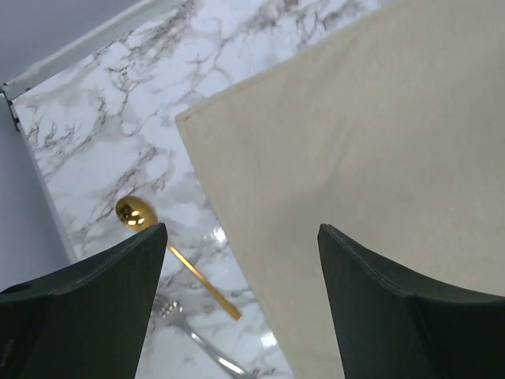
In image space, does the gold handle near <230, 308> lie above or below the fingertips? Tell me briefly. In the picture, the gold handle near <230, 308> is below the fingertips.
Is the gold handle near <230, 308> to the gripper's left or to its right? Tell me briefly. left
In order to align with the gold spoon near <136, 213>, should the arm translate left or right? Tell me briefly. Left, I think.
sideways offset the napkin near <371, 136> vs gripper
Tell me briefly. 14.6 cm to the right.
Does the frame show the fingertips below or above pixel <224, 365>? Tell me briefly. In the frame, the fingertips are above pixel <224, 365>.
